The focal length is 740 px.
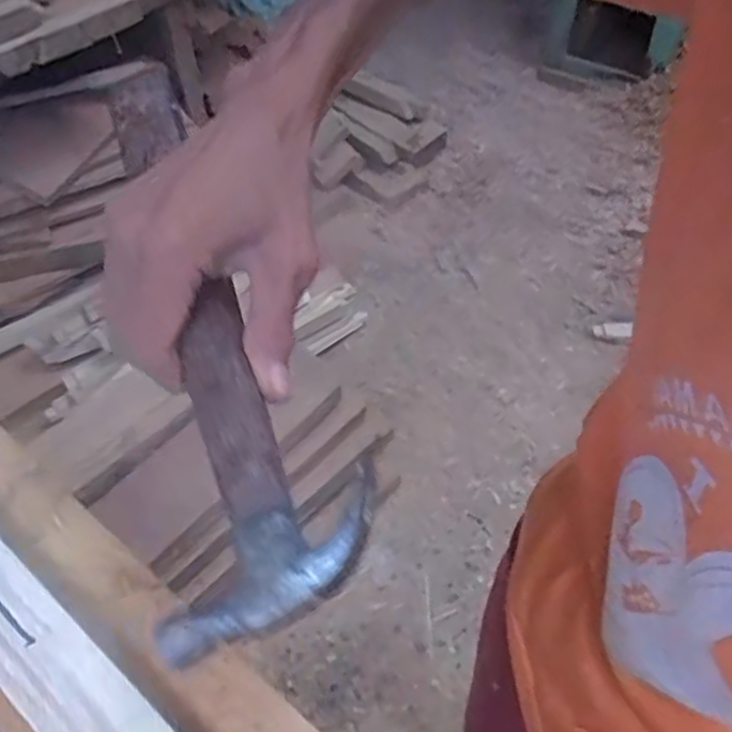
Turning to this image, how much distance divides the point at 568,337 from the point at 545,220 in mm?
554

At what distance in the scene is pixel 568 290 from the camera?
210.8cm

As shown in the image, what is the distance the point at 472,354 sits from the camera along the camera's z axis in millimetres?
1927

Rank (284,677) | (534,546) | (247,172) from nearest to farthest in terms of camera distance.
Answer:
(247,172) < (534,546) < (284,677)

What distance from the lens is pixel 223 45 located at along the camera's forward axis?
2393 mm

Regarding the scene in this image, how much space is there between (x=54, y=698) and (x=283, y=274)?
8.32 inches

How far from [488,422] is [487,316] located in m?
0.38

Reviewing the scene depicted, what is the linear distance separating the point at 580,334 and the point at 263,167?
1.75m

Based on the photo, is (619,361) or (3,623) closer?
(3,623)

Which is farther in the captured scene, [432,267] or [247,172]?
[432,267]

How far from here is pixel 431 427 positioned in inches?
69.18

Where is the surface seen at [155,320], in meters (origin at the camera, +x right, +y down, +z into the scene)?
(-0.090, -0.019, 0.315)

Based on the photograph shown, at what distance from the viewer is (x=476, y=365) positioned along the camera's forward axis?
190.6 cm

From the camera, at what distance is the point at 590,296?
6.794 feet

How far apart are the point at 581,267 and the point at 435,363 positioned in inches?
23.68

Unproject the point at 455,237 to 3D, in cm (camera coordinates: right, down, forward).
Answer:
(27.5, -39.7, 226.7)

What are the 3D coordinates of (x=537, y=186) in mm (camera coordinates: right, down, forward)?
(580, -606, 2489)

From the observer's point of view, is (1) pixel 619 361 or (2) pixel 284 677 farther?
(1) pixel 619 361

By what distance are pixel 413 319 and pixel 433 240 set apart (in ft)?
1.20

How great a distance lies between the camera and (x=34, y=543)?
41.7 cm

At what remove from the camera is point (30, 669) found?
329mm

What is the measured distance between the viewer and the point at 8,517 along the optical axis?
0.43 m

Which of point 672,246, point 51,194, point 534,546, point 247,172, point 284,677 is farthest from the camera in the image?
point 51,194
